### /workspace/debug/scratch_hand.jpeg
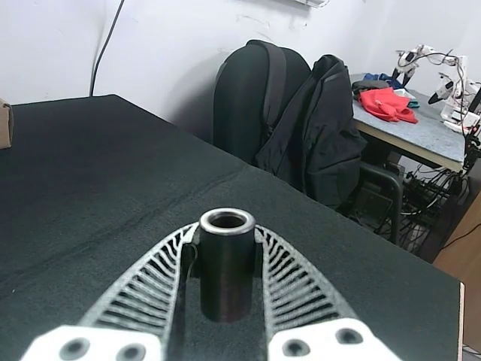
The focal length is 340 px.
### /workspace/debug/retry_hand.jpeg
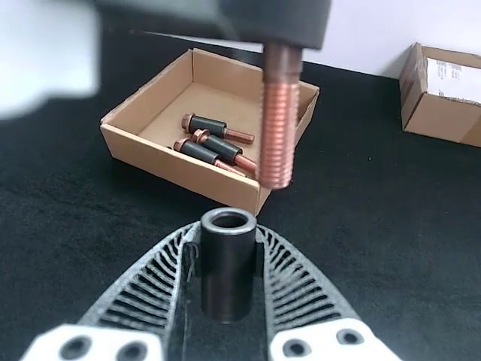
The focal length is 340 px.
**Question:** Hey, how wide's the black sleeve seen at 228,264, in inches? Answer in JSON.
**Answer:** {"estimate_in": 0.8}

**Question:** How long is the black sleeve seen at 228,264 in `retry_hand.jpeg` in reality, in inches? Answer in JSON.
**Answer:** {"estimate_in": 1.6}

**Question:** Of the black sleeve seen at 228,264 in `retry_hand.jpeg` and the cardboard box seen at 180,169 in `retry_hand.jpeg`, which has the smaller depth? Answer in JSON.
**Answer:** {"estimate": "black sleeve"}

